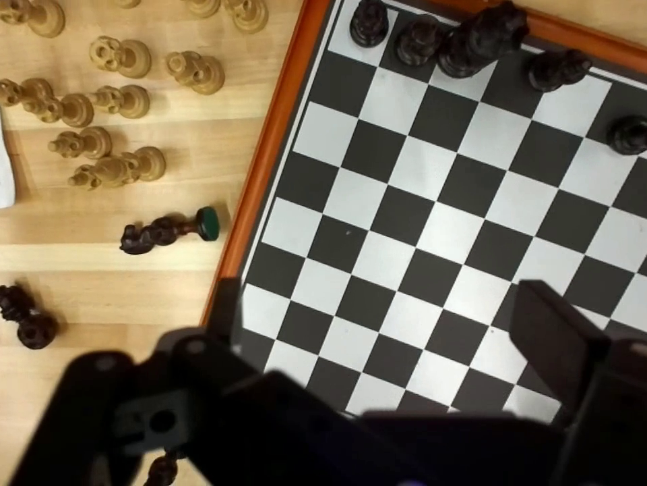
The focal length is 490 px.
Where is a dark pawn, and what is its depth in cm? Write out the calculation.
Location: (369, 22)
Edge pixels: (350, 23), (388, 23)
Span in the image = 388 - 350 = 38 px
Physical span: about 2.6 cm
Distance = focal length * physical span / span in the image = 490 * 2.6 / 38 = 33.5 cm
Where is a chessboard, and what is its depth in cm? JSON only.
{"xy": [441, 186], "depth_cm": 38.1}
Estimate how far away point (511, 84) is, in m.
0.356
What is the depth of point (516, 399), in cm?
41.0
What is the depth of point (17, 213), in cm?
46.1
